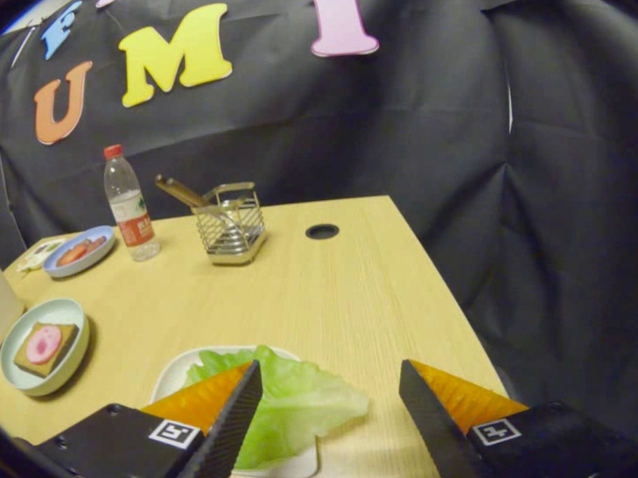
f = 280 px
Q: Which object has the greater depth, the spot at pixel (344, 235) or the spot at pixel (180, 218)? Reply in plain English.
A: The spot at pixel (180, 218), by depth.
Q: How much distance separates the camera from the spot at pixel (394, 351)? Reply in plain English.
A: 0.221 meters or so.
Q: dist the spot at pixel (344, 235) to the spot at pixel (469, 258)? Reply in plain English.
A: approx 0.564 meters
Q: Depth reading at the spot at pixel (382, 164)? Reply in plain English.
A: The depth is 0.702 meters.
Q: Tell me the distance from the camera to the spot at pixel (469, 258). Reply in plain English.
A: 0.800 meters, roughly.
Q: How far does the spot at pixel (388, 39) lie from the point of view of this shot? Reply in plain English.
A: Looks like 0.524 meters.
